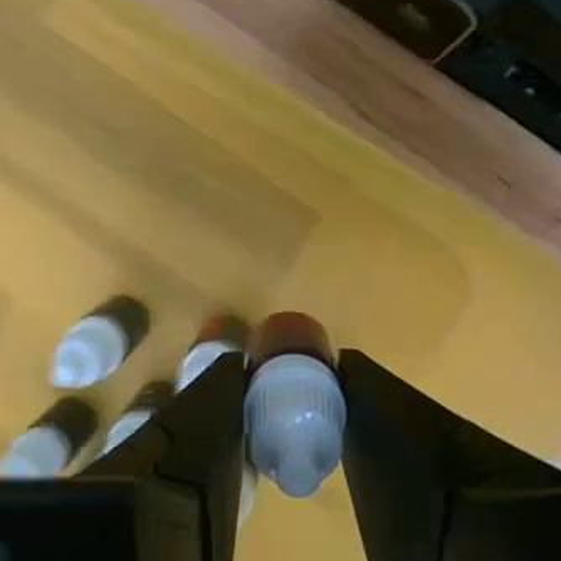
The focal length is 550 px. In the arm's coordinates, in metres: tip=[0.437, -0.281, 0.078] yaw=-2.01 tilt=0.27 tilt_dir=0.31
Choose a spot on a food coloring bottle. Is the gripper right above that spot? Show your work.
Food coloring bottle: pixel (291, 403)
Where the gripper would land: (296, 379)
Gap right in the picture ≈ 0.002 m
Gap up in the picture ≈ 0.005 m, ignoring height (the point only appears below the landing spot because of the viewpoint)
Picture right, in the arm's axes = (cos(yaw), sin(yaw)) = (cos(-2.01), sin(-2.01)) = (-0.425, -0.905)
Picture up, in the arm's axes = (-sin(yaw), cos(yaw)) = (0.905, -0.425)
Move = gap right * picture right + gap up * picture up = 0.002 * (-0.425, -0.905) + 0.005 * (0.905, -0.425) = (0.004, -0.004) m
Target = tip + move = (0.437, -0.281) + (0.004, -0.004) = (0.441, -0.285) m
Distance to move = sqrt(0.004^2 + (-0.004)^2) = 0.006 m
Lined up (within 0.02 m)? 0.006 < 0.02, so yes
